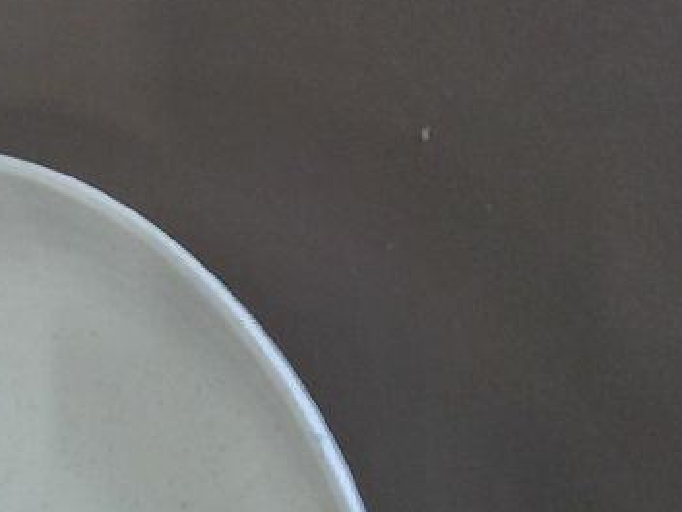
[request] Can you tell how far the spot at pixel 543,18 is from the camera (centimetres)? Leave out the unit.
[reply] 15.6
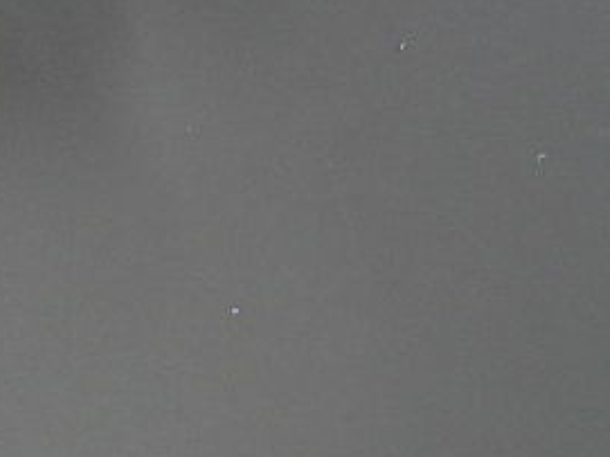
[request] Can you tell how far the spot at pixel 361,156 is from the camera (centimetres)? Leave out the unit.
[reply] 35.9
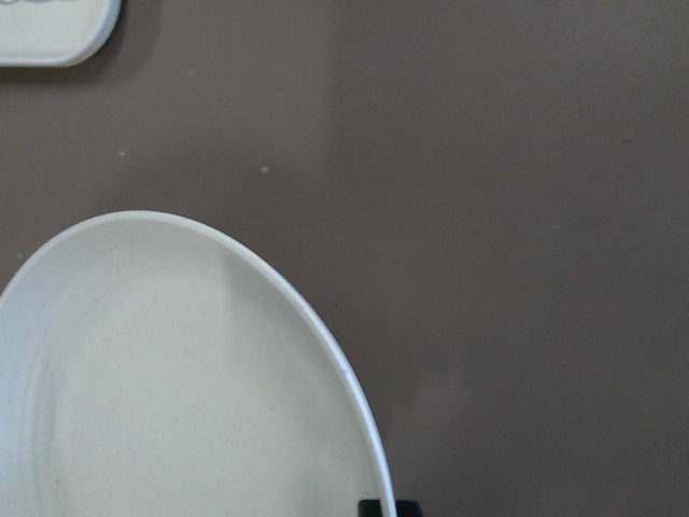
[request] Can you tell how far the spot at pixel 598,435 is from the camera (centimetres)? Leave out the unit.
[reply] 18.6
